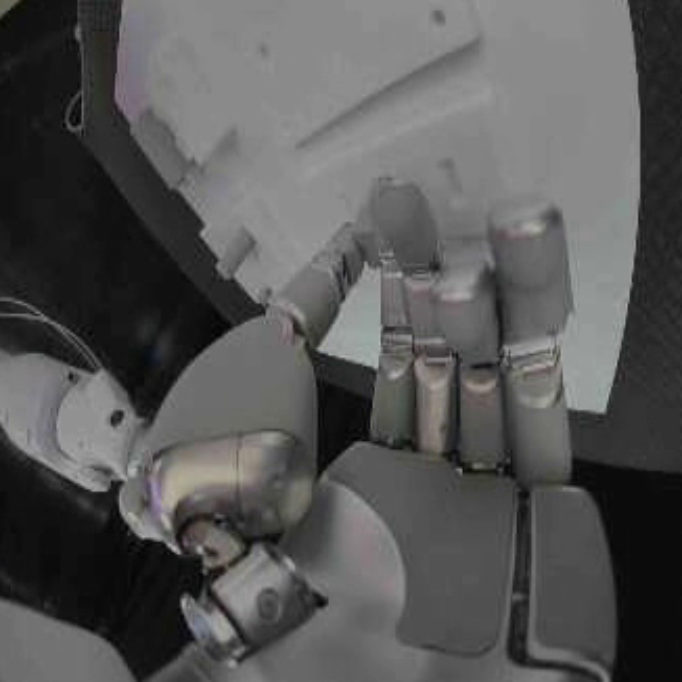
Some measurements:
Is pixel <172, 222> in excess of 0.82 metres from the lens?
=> no
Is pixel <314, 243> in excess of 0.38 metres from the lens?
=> no
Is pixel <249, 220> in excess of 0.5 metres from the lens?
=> no
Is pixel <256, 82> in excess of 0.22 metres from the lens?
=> no
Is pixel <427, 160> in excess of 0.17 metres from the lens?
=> no
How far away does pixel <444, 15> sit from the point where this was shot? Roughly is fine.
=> 6 centimetres
